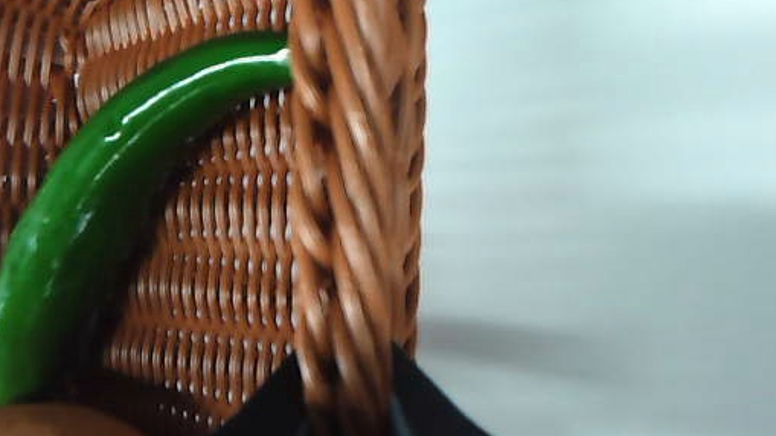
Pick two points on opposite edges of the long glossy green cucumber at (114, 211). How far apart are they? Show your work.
Actual size ≈ 3.9 cm
Endpoints: (50, 167), (153, 238)
Size in pixels = √((153 − 50)² + (238 − 167)²) = 125 px
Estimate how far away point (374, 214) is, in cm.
10.3
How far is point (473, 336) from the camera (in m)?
0.23
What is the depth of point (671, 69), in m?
0.21
